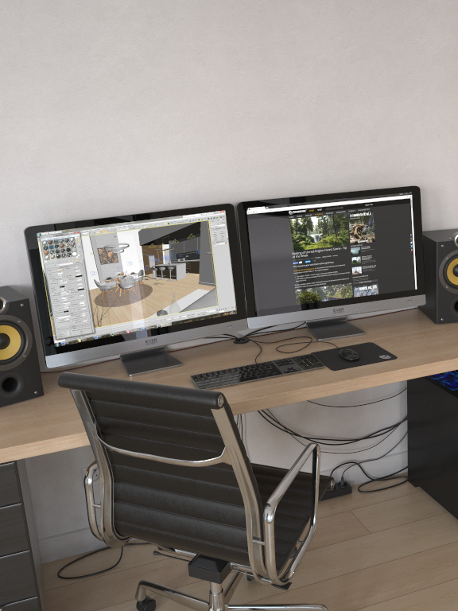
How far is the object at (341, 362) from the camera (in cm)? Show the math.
Endpoints: (312, 354), (396, 358)
Real size ≈ 29.2 cm
Apparent size = √((396 − 312)² + (358 − 354)²) = 84 px
Focal length ≈ 710 px
Depth = focal length × real size / apparent size = 710 × 29.2 / 84 = 246.8 cm
